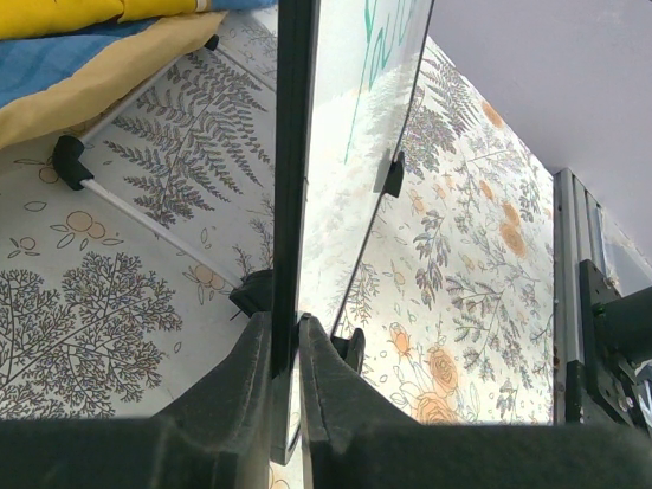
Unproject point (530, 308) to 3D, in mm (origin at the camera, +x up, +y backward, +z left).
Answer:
(-57, -458, -180)

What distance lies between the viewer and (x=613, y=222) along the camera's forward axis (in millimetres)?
771

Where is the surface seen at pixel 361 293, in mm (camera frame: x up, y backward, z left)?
(-30, -312, -21)

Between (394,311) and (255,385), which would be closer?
(255,385)

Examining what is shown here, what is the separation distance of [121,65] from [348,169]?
0.451 ft

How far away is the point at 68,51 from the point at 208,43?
12.9 cm

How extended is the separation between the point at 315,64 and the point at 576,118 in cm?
71.7

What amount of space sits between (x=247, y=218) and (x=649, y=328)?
0.396 metres

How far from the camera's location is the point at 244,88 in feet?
1.115

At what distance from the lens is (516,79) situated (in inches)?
27.63

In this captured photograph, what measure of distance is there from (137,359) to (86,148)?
0.104m

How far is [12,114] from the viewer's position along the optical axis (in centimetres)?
17.7

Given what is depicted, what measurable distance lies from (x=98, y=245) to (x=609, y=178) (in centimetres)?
72.8

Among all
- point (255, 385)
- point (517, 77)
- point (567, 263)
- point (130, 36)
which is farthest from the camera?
point (517, 77)

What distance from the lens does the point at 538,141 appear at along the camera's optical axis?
0.738 m

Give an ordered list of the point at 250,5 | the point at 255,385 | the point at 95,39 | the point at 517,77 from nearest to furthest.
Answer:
the point at 255,385 < the point at 95,39 < the point at 250,5 < the point at 517,77

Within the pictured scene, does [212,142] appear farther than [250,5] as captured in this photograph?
No

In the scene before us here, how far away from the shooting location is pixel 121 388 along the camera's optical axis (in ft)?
0.618

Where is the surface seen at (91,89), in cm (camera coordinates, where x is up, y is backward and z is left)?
(6.6, -21.2, 10.0)

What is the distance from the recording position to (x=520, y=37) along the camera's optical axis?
0.673m

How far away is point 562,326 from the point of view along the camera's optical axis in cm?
48.2

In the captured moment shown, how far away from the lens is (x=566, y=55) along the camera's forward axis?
0.670 meters

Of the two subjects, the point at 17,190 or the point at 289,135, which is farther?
the point at 17,190
